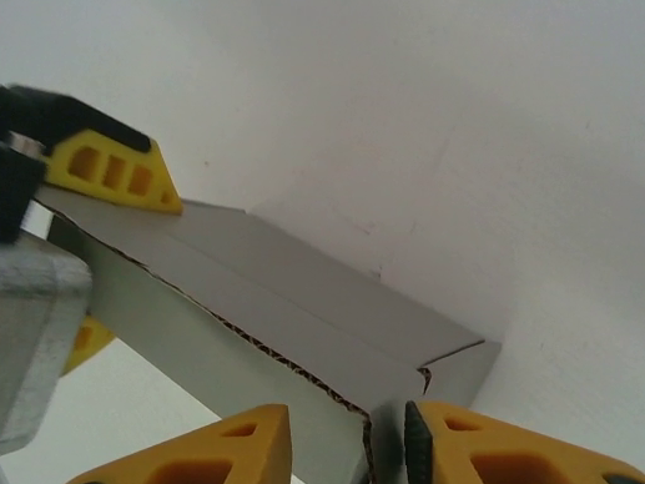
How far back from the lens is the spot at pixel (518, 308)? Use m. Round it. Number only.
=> 0.20
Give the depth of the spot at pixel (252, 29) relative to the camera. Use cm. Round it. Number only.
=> 29
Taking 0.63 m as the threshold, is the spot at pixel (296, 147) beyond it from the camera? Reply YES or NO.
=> NO
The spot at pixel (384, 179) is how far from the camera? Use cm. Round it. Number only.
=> 24
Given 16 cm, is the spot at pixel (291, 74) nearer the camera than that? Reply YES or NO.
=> NO
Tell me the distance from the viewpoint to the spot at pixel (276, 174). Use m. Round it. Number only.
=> 0.27
